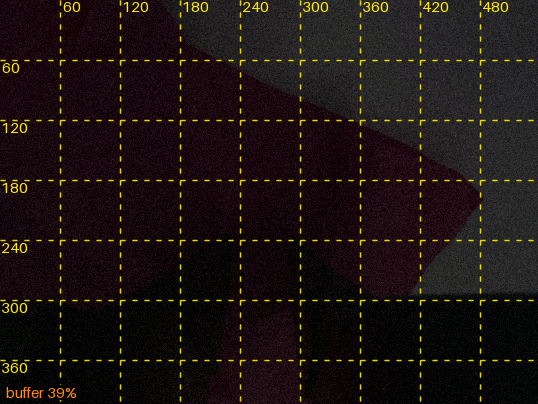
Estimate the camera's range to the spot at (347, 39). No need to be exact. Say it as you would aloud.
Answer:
Thirteen centimetres.
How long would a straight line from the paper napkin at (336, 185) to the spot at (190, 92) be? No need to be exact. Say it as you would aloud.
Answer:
Seven centimetres.
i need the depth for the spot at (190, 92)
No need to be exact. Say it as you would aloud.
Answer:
Thirteen centimetres.
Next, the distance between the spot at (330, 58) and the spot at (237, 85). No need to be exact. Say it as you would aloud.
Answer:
Four centimetres.
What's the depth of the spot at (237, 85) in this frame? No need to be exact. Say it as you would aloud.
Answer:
Thirteen centimetres.
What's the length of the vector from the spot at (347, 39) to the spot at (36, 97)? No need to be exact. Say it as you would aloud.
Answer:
Twelve centimetres.
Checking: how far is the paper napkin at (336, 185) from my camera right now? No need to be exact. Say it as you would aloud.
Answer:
Thirteen centimetres.
